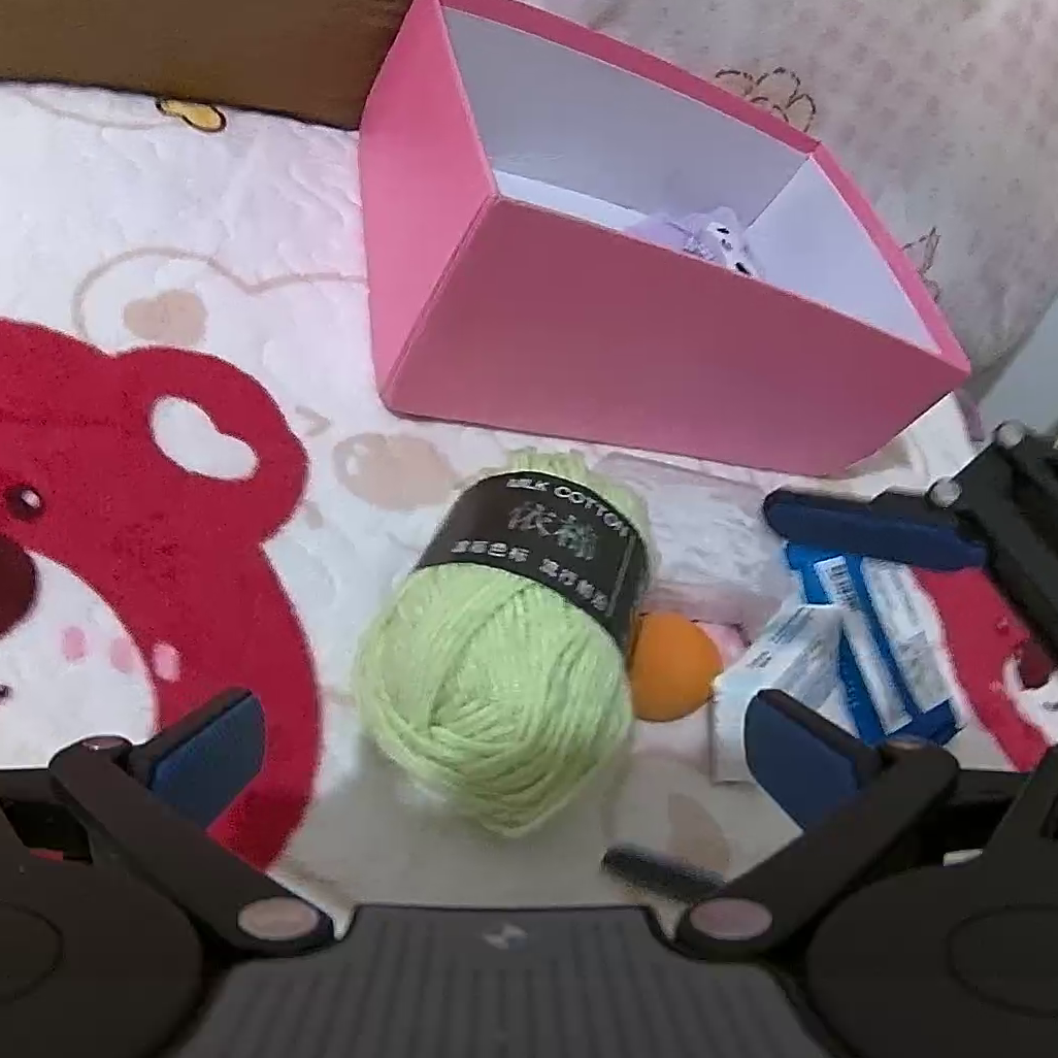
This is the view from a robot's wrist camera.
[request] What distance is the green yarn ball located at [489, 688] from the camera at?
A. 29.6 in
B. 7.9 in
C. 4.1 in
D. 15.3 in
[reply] B
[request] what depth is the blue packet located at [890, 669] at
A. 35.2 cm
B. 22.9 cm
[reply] A
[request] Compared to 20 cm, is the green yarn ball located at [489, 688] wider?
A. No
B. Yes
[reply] A
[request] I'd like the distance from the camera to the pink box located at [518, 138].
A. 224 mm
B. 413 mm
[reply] B
